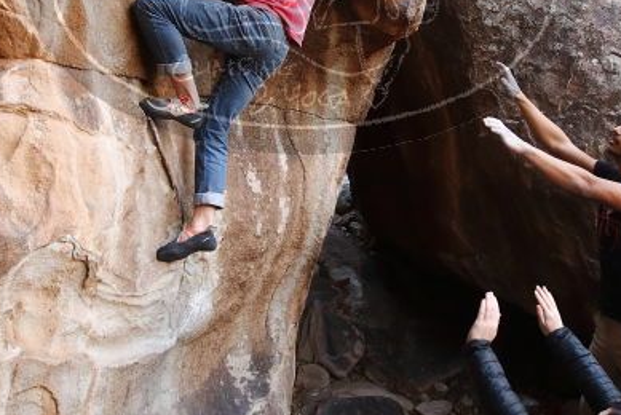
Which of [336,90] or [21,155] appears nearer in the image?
[21,155]

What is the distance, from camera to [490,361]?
2427mm

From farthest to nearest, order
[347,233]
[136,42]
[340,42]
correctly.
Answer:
[347,233], [340,42], [136,42]

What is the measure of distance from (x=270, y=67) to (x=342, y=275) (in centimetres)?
275

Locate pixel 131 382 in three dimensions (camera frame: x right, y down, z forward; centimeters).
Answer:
(-60, 59, 328)

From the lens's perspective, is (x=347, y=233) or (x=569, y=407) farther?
(x=347, y=233)

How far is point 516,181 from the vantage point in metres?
4.23

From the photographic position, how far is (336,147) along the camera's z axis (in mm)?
4043

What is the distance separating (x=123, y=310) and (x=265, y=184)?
0.83 meters

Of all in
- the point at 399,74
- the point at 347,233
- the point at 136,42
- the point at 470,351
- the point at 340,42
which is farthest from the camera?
the point at 347,233

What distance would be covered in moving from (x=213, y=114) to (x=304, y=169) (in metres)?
0.76

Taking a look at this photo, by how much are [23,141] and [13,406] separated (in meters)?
0.80

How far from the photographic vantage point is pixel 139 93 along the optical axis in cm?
310

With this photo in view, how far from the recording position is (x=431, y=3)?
4.28 metres

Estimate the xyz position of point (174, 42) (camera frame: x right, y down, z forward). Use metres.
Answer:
(-0.43, -0.52, 3.00)

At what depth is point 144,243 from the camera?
3147 millimetres

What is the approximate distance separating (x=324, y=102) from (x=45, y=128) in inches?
59.4

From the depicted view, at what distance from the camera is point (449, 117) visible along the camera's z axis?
4.47 m

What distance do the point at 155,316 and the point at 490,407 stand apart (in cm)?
135

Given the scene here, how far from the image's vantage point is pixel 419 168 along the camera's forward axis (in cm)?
488

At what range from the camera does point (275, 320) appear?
13.3 feet

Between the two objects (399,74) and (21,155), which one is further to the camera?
(399,74)

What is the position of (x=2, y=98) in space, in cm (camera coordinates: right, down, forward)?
(-85, -30, 262)
